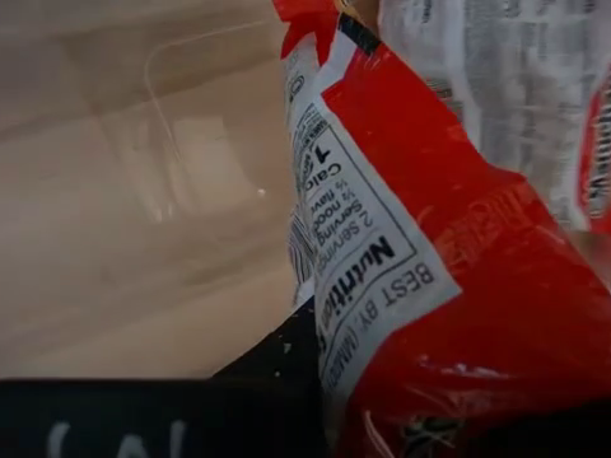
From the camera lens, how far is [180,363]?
266mm

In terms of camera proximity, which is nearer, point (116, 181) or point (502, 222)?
point (502, 222)

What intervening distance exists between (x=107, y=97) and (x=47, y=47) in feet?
0.088

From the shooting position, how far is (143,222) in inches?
8.71

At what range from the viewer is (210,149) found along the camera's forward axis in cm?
21.3

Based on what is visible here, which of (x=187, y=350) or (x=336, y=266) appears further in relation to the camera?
(x=187, y=350)

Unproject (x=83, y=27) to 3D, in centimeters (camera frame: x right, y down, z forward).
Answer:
(-9.1, -8.3, 18.0)

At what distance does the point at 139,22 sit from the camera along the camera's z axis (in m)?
0.183

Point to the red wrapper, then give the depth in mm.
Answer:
(472, 280), 58 mm

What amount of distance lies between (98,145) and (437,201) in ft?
0.596

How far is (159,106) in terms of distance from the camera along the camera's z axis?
0.199 metres

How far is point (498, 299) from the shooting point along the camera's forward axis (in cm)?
5.6

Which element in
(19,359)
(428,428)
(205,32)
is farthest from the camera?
(19,359)

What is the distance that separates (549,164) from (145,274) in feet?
0.720

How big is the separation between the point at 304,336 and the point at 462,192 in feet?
0.120

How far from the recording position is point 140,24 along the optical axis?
0.602ft

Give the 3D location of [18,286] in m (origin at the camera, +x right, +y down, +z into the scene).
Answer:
(-0.143, 0.029, 0.221)

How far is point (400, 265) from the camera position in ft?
0.208
